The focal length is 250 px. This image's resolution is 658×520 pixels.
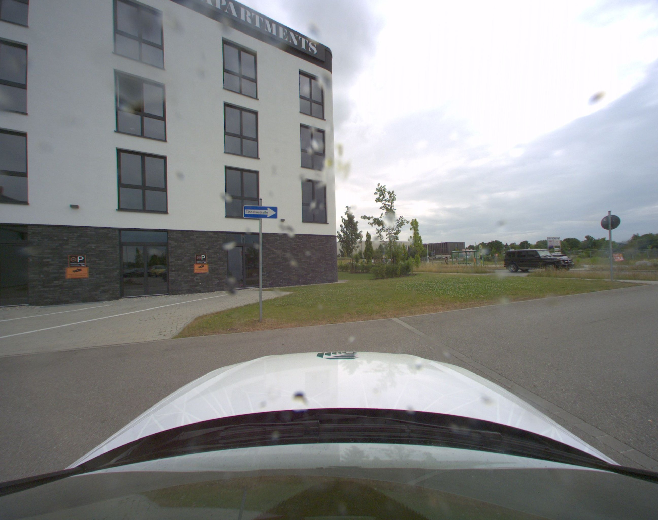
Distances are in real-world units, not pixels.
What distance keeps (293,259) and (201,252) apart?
4.56 m

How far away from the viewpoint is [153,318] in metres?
6.57

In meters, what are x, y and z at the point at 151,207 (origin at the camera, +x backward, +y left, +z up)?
(-10.88, 8.06, 2.23)

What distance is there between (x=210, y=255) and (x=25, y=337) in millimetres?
6964

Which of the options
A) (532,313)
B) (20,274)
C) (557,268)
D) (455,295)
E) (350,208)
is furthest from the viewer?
(350,208)

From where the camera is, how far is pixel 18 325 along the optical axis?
6.11m

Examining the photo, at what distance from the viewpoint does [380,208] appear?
60.2 ft

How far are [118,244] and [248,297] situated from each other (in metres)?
5.76

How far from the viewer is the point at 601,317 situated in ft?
17.6

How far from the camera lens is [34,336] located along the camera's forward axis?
5.11 metres

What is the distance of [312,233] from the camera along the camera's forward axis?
14.6 m

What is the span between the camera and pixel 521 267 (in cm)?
2109

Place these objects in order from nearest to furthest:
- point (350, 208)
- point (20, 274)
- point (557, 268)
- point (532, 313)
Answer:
point (532, 313) < point (20, 274) < point (557, 268) < point (350, 208)

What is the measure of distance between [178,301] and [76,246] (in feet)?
14.8

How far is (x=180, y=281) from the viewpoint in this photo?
1112 cm

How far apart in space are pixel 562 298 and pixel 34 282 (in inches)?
694

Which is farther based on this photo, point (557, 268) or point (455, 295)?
point (557, 268)

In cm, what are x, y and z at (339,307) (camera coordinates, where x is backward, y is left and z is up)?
(-717, -16, -142)

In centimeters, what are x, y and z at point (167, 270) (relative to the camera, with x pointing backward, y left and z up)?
(-1099, 742, -51)

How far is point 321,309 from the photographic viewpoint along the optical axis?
7.14m

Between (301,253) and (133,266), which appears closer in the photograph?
(133,266)

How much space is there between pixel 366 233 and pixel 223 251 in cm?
2965

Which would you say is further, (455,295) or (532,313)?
(455,295)
